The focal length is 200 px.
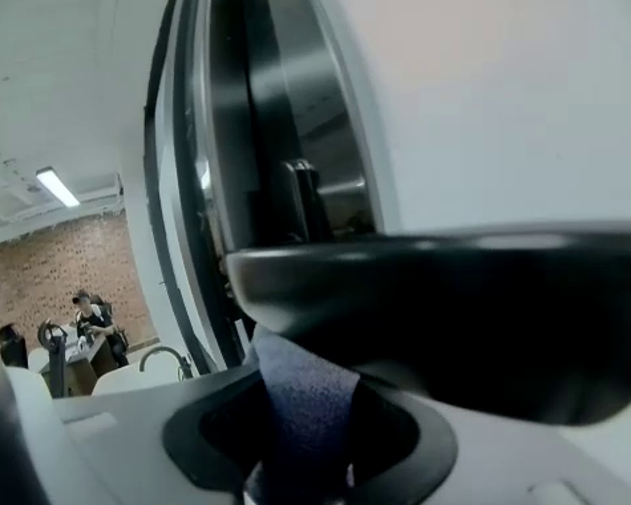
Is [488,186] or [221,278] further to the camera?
[221,278]

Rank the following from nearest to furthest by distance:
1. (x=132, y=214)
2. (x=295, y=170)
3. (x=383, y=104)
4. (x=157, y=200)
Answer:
(x=383, y=104) < (x=295, y=170) < (x=157, y=200) < (x=132, y=214)

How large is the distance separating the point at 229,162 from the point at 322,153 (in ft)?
0.20

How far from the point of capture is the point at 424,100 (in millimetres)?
70

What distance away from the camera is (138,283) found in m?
2.62

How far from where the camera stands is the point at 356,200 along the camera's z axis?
93 mm

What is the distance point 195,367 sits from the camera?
4.621 ft

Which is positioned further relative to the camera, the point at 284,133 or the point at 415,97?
the point at 284,133

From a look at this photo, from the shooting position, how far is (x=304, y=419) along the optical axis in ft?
0.23

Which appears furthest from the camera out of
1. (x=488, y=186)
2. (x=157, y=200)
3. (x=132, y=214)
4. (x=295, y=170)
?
(x=132, y=214)

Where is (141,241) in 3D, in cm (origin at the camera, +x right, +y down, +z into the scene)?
(-198.4, -15.8, 187.2)

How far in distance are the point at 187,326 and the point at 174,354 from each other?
74.7 centimetres

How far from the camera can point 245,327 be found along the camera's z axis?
138mm

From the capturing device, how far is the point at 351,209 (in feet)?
0.32

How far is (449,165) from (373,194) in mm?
35

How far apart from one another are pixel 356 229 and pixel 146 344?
4.00m

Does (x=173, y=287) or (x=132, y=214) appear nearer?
(x=173, y=287)

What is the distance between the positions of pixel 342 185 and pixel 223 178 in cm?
7.5

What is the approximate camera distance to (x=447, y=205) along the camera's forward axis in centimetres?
7.5

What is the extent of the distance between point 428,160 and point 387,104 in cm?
3.4

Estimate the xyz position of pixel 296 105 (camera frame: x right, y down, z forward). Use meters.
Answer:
(-0.010, -0.084, 0.102)

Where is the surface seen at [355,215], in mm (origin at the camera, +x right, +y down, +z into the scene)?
(19, -18, 96)

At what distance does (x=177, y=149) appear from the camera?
0.454ft
